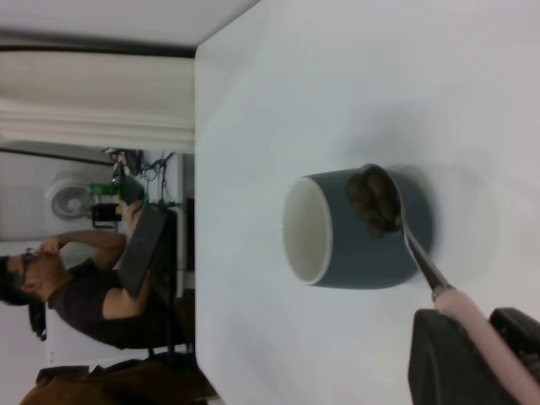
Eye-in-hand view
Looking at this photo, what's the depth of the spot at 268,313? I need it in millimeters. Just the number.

657

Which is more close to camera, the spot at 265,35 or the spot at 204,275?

spot at 265,35

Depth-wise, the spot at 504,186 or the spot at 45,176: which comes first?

spot at 504,186

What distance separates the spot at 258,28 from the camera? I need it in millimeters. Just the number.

656

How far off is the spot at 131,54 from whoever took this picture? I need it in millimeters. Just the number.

943

